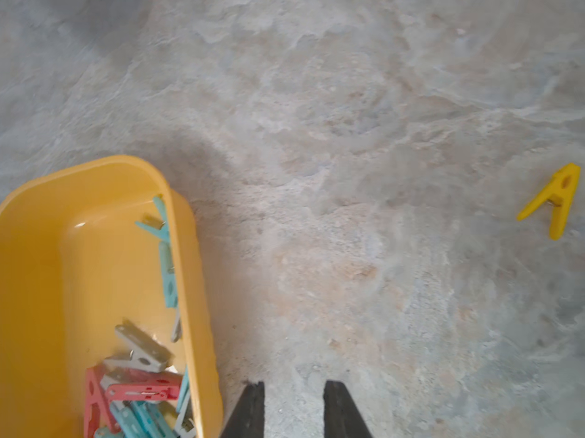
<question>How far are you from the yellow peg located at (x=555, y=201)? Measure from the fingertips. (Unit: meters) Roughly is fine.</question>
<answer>~0.26 meters</answer>
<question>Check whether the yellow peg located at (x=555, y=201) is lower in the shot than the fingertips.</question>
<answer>no</answer>
